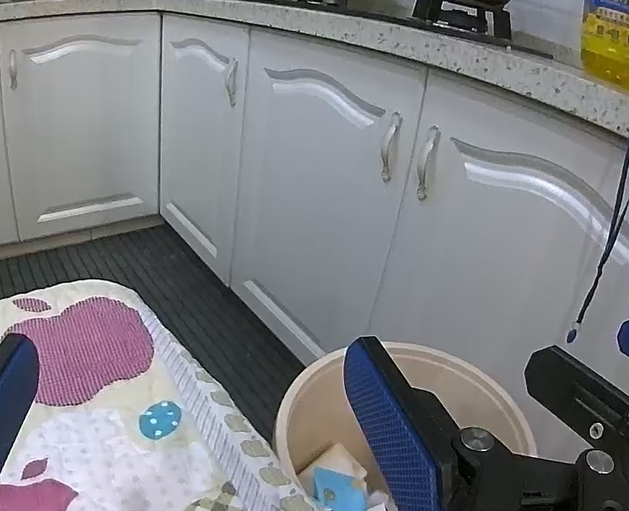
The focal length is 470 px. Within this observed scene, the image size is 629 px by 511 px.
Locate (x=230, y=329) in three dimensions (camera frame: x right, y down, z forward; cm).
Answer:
(-20.4, 18.3, 114.6)

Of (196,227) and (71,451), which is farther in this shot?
(196,227)

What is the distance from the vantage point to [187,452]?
11.32 inches

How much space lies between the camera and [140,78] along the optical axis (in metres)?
1.23

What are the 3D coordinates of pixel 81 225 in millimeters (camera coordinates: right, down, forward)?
(-713, -88, 1328)

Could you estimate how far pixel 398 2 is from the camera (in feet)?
4.05

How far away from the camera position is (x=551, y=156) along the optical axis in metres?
0.51

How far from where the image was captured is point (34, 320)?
354 mm

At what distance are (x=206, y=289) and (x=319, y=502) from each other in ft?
2.85

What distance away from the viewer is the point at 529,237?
0.56m

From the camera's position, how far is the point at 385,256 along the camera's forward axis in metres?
0.77

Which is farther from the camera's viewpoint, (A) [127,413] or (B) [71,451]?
(A) [127,413]

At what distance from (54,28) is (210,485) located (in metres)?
1.19

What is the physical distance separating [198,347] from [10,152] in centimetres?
74.4

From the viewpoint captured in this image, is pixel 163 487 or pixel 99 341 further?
pixel 99 341

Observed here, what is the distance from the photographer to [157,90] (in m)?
1.28

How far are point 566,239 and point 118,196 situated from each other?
1265 mm
